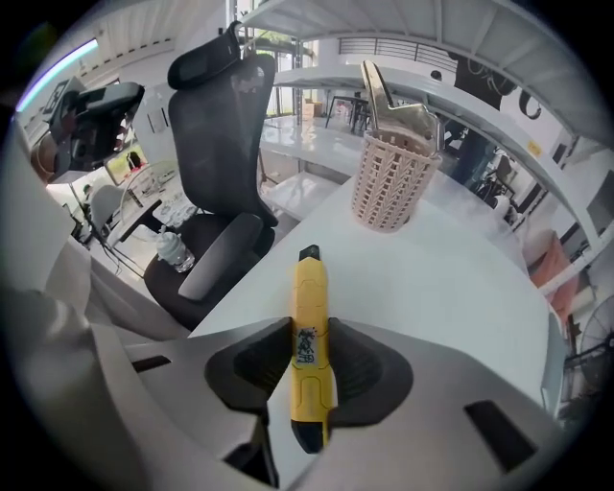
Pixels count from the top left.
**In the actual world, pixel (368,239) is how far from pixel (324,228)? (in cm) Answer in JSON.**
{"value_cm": 5.7}

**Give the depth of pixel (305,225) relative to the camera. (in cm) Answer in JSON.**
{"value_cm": 18.4}

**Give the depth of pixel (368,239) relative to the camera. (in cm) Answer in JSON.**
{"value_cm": 17.3}

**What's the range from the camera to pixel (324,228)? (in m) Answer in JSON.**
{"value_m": 0.181}

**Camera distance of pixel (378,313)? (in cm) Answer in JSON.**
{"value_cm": 12.4}

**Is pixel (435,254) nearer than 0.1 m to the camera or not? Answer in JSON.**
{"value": false}

